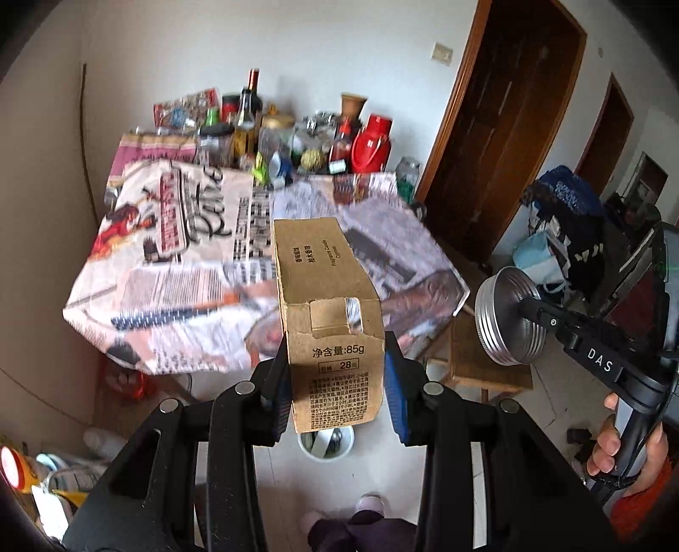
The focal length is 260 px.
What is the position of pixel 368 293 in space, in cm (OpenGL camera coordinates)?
(1.2, -0.8, -10.7)

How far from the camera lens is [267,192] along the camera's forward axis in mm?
604

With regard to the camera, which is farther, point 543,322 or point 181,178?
point 181,178

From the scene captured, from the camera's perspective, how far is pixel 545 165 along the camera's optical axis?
1.218 m

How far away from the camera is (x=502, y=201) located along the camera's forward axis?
5.066 ft

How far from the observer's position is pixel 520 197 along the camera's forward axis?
1.398m

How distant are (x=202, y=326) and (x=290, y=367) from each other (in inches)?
12.85

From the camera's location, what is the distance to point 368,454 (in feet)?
2.787

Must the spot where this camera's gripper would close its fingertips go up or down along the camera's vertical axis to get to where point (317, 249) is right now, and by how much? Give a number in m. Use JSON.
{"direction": "up", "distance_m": 0.047}

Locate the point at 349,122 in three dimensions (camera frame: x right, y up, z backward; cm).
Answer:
(2.9, 43.4, -65.7)

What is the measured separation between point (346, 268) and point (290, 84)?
3.088 feet

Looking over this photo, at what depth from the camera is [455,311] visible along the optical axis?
51.5 centimetres

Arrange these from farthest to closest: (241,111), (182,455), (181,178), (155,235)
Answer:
1. (241,111)
2. (181,178)
3. (155,235)
4. (182,455)

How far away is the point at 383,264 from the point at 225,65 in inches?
33.80

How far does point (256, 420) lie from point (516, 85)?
2068 mm

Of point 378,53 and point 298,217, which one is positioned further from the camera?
point 378,53

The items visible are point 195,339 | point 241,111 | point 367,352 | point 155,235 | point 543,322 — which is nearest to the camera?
point 367,352

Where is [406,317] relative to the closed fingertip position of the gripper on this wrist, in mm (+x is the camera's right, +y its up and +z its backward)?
(126, -47, -344)

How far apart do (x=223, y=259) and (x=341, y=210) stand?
0.971 ft

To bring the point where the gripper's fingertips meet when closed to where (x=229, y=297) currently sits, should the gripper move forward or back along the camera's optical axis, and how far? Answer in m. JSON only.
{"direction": "forward", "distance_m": 0.246}

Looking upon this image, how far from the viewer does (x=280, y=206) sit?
1.871ft

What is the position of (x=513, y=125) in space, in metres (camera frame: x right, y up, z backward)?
(1.180, 1.007, -1.262)

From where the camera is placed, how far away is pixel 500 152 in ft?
4.725

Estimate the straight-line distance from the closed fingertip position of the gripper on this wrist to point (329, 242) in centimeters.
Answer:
5.2

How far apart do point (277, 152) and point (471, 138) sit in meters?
1.692

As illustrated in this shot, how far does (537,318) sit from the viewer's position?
0.157 m

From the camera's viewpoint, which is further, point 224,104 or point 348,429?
point 348,429
